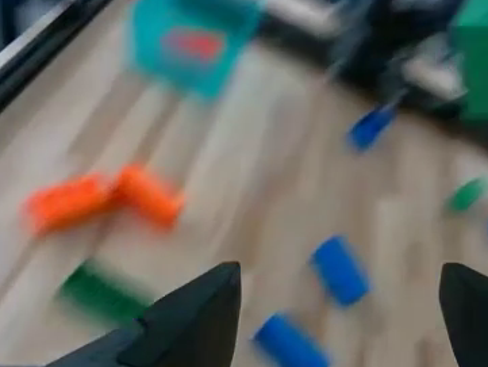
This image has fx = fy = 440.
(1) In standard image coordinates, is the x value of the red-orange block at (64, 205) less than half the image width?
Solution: yes
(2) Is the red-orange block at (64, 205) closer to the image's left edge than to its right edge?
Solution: yes
